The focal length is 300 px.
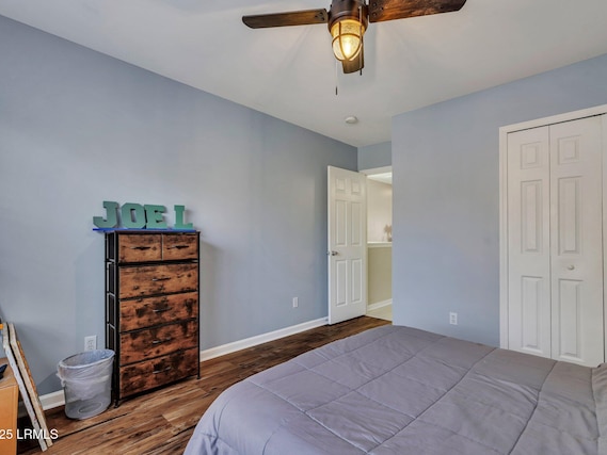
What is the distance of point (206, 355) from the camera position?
2904mm

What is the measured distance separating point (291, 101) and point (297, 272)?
6.38 feet

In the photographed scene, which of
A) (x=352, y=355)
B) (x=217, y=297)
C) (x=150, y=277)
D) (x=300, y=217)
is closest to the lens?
(x=352, y=355)

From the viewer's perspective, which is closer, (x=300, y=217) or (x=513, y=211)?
(x=513, y=211)

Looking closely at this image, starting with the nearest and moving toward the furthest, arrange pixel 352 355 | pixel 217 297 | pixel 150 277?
pixel 352 355 < pixel 150 277 < pixel 217 297

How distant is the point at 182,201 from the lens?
279 cm

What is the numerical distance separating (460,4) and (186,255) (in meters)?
2.35

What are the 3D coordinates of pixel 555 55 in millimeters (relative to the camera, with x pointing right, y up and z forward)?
(1904, 1296, 2229)

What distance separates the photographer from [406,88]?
2.78 metres

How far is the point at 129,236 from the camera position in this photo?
220 cm

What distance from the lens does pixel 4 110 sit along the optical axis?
2.03m

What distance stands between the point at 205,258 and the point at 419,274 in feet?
7.17

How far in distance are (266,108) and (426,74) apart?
160cm

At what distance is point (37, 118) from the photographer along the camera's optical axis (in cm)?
213

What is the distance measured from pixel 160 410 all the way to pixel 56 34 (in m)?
2.67

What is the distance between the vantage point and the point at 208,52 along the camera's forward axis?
2.29 metres

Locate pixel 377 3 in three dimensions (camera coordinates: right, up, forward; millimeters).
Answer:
(343, 1036, 1397)

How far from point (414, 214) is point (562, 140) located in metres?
1.36

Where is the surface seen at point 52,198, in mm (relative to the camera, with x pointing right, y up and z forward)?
(-1723, 198, 2170)

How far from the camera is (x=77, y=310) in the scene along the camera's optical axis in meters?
2.25

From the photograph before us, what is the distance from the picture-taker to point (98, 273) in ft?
7.68

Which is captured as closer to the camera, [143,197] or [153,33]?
[153,33]
